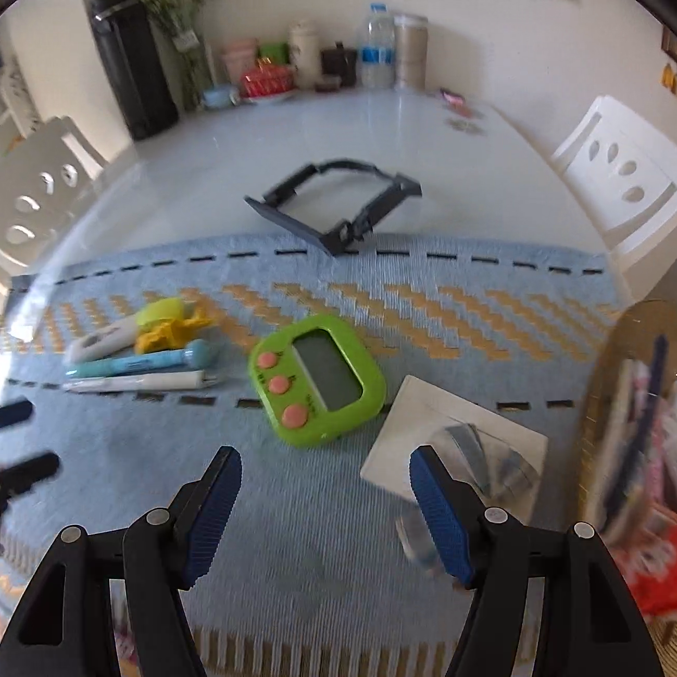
The dark holder near (344, 234) — depth? A rough figure will do. Tell me briefly.
I'd say 9 inches.
The green digital timer near (318, 381) — depth? A rough figure will do. Tell me briefly.
I'd say 7 inches.
Can the hand, opened 3.3 inches, get around the green digital timer near (318, 381)? Write 1 for yes and 0 for no.
1
